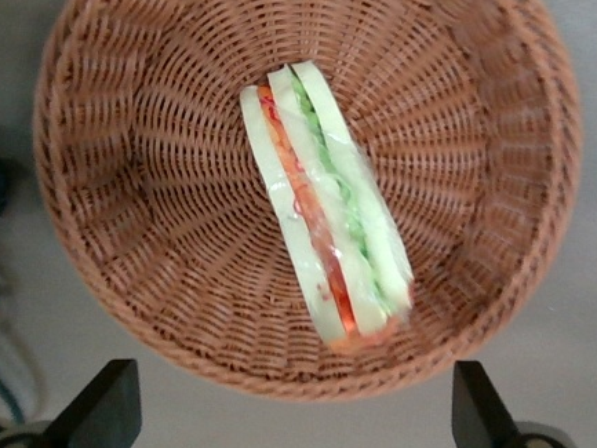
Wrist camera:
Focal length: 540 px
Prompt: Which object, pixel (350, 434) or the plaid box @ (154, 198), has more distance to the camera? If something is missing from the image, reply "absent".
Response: absent

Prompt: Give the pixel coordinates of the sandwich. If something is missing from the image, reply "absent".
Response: (326, 204)

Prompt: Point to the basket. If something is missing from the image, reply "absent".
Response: (144, 39)

